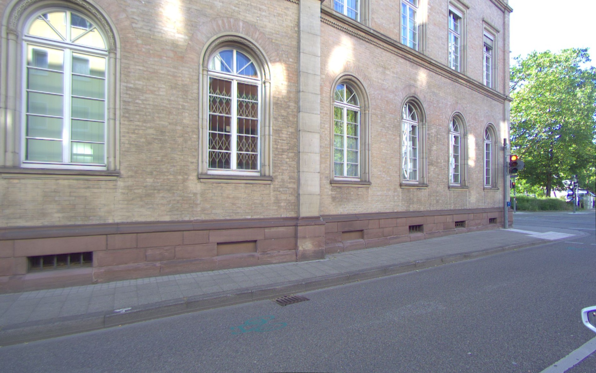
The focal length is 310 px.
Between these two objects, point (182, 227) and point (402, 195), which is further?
point (402, 195)

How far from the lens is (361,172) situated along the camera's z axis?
877cm

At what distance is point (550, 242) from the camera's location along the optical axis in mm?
10293

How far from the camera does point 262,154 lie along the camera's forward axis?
666cm

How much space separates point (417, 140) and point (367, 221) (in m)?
3.87

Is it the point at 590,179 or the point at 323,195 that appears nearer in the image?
the point at 323,195

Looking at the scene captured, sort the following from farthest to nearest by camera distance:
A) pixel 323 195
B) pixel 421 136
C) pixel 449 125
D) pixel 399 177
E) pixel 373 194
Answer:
pixel 449 125 > pixel 421 136 > pixel 399 177 > pixel 373 194 > pixel 323 195

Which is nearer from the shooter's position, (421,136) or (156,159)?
(156,159)

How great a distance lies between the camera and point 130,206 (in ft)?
17.7

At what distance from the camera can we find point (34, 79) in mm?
5312

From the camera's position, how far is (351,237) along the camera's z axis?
8.36 metres

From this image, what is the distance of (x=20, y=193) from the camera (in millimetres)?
4700

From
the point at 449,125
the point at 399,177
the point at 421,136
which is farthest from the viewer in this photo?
the point at 449,125

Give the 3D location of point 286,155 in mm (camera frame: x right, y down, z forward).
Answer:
(-312, -715, 6836)

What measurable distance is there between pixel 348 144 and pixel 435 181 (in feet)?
13.8

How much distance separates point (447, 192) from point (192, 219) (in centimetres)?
950

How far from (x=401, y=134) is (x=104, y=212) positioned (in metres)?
9.01

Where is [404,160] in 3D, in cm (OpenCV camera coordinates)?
(351, -90, 1028)

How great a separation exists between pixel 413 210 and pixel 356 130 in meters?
3.43

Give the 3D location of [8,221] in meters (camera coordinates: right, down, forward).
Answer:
(-4.41, 0.48, 4.62)

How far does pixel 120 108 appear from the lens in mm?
5349

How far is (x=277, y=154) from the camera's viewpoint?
6.75 m

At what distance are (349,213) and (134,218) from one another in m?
5.14
